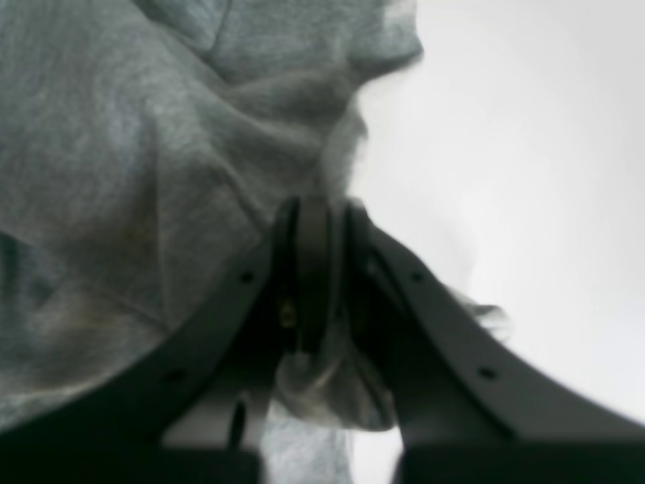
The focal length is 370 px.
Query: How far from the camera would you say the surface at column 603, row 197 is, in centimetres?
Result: 25.7
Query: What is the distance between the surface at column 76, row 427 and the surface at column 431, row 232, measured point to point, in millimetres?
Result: 194
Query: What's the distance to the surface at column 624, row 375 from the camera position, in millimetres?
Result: 293
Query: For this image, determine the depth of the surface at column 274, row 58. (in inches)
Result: 5.6
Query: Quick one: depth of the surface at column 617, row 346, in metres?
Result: 0.285
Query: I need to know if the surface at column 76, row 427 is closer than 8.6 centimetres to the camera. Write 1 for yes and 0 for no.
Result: 1
